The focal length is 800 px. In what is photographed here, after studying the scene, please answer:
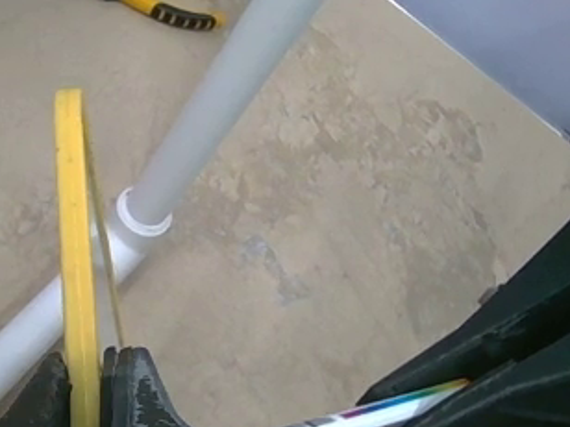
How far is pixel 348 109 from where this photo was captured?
2.170 feet

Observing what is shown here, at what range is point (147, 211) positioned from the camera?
1.430ft

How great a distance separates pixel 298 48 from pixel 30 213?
0.295 meters

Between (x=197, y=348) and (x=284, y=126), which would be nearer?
(x=197, y=348)

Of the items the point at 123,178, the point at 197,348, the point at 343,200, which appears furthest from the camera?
the point at 343,200

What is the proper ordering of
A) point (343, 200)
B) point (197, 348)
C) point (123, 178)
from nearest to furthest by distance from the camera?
point (197, 348), point (123, 178), point (343, 200)

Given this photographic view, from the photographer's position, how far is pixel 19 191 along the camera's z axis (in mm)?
468

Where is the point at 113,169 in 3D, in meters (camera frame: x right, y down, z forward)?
(-0.114, -0.029, 0.512)

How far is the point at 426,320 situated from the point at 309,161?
142 millimetres

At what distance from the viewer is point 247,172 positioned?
1.872ft

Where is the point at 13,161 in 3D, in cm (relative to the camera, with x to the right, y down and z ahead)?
(-16.9, -3.3, 47.6)

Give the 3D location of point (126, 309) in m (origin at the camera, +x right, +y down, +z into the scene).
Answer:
(-0.095, 0.057, 0.465)

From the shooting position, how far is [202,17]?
1.997 feet

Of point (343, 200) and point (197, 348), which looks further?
point (343, 200)

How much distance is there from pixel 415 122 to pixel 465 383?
1.427 feet

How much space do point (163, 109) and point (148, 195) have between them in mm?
149

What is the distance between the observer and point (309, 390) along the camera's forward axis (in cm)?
50.4

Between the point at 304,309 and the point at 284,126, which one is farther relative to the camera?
the point at 284,126

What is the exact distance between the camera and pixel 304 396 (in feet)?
1.638

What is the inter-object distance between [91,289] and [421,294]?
471mm

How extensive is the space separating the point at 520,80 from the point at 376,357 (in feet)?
1.345

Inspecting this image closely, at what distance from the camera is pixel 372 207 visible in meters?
0.618

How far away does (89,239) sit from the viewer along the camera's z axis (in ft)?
0.499
